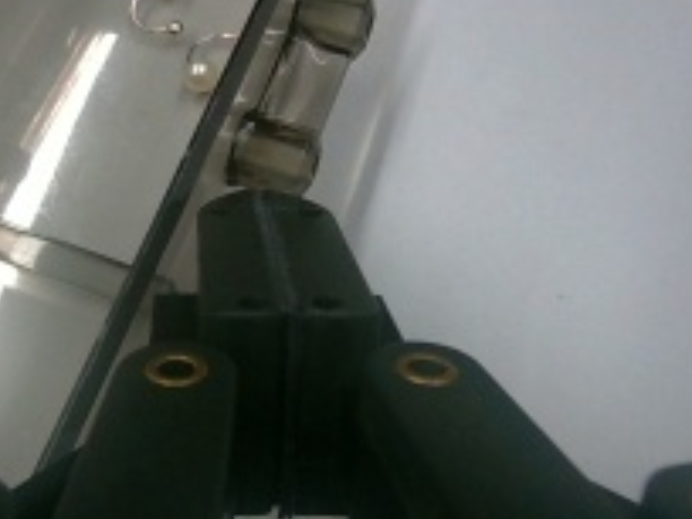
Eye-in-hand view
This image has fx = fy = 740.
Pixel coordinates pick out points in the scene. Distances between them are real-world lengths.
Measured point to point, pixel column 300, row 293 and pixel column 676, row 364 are 6 centimetres apart.
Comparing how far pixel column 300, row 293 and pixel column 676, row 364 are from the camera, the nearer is pixel column 300, row 293.
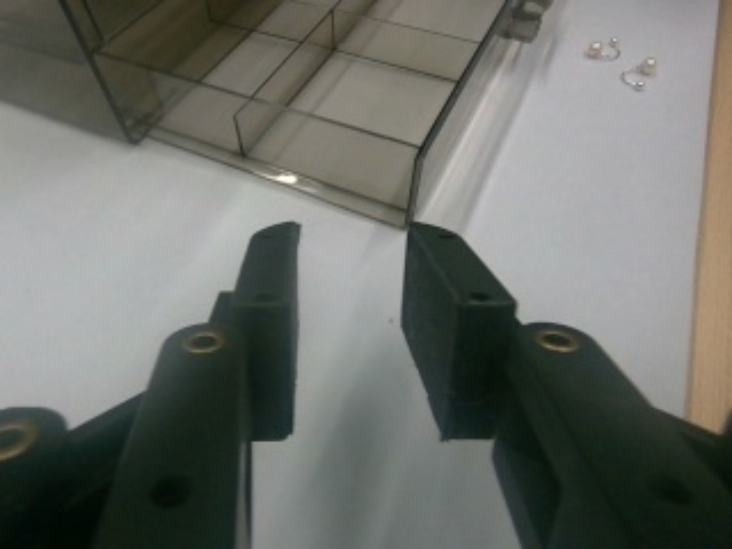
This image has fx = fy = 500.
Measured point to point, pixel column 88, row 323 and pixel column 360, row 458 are 9 centimetres apart.
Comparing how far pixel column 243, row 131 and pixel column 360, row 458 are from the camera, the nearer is pixel column 360, row 458.
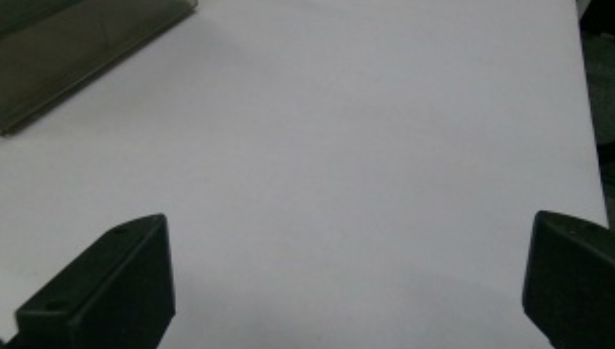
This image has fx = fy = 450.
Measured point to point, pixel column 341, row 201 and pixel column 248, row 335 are 6 centimetres apart.
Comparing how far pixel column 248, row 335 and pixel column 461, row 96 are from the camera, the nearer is pixel column 248, row 335.
